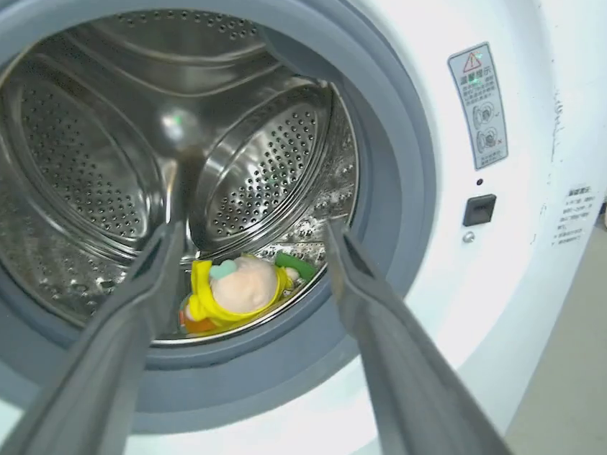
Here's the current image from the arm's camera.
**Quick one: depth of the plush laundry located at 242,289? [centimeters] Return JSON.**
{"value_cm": 39.2}

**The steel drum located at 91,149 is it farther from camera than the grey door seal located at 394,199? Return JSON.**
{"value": true}

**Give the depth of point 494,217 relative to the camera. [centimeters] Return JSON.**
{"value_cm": 27.9}

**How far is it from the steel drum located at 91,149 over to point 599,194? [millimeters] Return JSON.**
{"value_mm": 578}

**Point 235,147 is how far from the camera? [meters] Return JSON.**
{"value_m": 0.570}

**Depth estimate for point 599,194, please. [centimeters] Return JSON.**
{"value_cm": 27.6}

